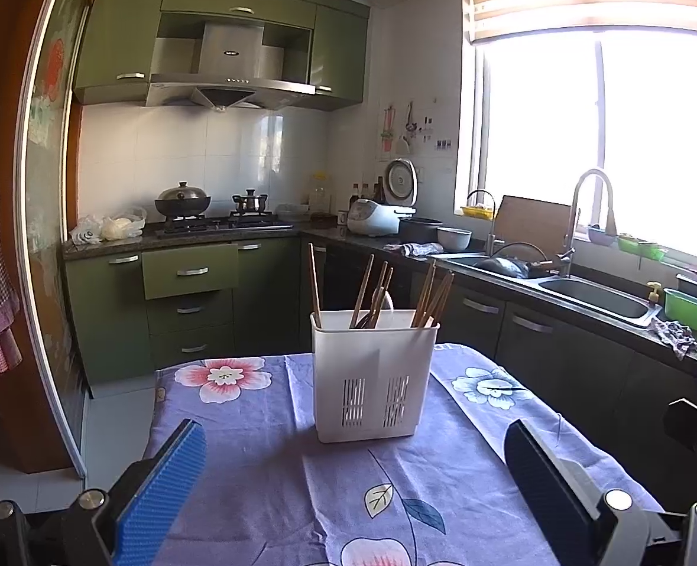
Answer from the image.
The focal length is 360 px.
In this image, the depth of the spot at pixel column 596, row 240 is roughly 1181 millimeters.
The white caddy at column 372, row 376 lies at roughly 406 millimeters from the camera.
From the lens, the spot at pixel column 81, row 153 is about 1647 millimeters away.
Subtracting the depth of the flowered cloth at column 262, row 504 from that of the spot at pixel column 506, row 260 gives 952 millimeters.
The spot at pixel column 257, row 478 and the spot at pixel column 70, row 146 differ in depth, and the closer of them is the spot at pixel column 257, row 478.
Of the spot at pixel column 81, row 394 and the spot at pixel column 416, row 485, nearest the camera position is the spot at pixel column 416, row 485.
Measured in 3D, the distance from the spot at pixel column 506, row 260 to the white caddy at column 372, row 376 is 1047 millimeters.
